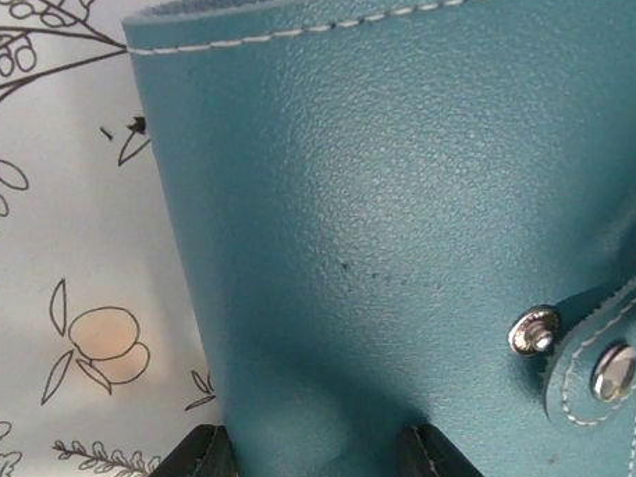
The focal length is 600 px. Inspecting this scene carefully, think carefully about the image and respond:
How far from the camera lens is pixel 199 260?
7.2cm

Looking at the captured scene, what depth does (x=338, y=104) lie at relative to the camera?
0.215 ft

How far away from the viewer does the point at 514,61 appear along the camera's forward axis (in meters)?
0.069

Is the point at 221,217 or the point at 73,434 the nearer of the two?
the point at 221,217

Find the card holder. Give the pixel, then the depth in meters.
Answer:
(411, 185), 0.073 meters

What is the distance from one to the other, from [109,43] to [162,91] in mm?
14

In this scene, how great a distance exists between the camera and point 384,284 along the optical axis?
78 mm

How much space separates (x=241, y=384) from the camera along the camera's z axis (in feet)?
0.262

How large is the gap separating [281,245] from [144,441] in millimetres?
45

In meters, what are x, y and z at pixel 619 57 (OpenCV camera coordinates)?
(0.037, -0.022, 0.073)

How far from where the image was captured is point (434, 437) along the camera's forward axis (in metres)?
0.085

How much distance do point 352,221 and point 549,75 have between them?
2.9cm

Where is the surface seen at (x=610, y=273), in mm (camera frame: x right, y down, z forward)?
(43, 5, 89)

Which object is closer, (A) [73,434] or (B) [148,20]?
(B) [148,20]

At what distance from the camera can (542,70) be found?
0.233 feet

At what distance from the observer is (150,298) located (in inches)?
3.34
